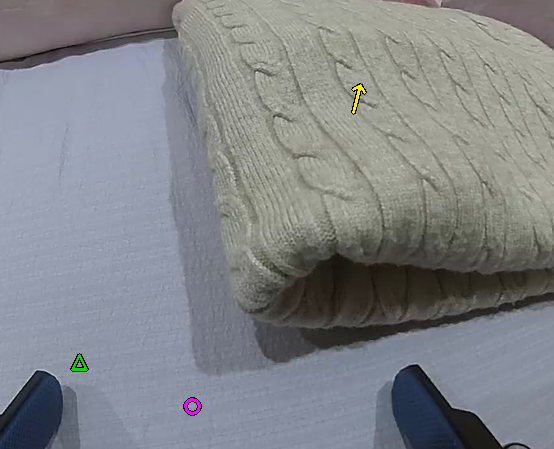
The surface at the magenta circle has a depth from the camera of 110 mm.
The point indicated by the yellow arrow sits 134 mm from the camera.
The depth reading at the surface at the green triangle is 113 mm.
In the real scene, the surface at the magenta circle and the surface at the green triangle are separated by 41 mm, point to point.
